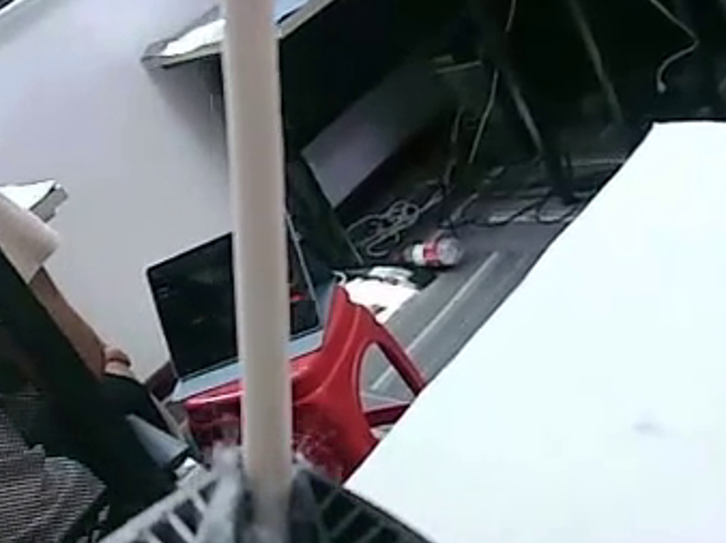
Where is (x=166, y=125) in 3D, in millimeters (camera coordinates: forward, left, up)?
(2607, 530, 393)

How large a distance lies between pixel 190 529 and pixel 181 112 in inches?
102.45

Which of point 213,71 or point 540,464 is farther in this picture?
point 213,71

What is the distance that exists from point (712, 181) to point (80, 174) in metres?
2.03

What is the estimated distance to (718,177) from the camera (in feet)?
2.33

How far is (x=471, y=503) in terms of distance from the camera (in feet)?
1.83

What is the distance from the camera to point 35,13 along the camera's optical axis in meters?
2.40

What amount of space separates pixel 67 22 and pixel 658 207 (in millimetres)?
2064

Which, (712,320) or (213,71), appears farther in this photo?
(213,71)

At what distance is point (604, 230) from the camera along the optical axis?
72.4cm

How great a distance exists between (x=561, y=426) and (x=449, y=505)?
81 mm

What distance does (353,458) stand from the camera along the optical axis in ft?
4.75

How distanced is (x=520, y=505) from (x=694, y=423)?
0.10 metres

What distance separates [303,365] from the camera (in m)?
1.43

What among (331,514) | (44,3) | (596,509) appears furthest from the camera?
(44,3)

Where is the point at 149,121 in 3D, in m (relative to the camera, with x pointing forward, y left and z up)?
(2.580, 0.570, 0.401)

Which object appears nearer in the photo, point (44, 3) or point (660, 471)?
point (660, 471)

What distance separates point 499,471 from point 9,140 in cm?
209.0

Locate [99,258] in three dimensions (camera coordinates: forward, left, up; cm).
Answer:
(252.7, 69.3, 3.4)

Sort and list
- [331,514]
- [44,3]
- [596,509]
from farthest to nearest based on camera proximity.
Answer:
[44,3]
[596,509]
[331,514]

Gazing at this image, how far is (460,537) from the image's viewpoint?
540mm

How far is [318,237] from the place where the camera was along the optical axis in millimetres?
2529

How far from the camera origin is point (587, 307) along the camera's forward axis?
659mm
